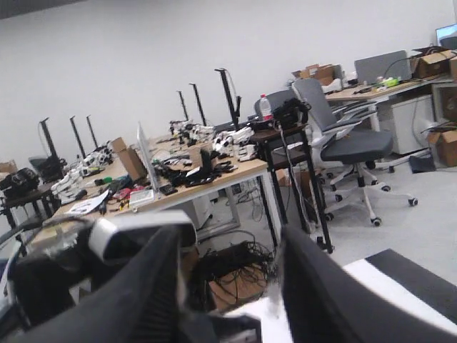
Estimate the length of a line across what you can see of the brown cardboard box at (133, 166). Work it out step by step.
Real size: about 20.3 cm
Opposite edges: (124, 149), (140, 178)
Apparent size = sqrt((140 - 124)^2 + (178 - 149)^2) = 33 px
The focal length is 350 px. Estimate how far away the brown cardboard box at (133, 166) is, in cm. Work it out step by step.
Depth = focal length * real size / apparent size = 350 * 20.3 / 33 = 215.3 cm
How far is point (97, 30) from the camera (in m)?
4.304
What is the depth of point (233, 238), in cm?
279.0
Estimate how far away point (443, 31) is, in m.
4.844
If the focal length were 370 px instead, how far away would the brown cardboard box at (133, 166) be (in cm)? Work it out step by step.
Depth = focal length * real size / apparent size = 370 * 20.3 / 33 = 227.6 cm
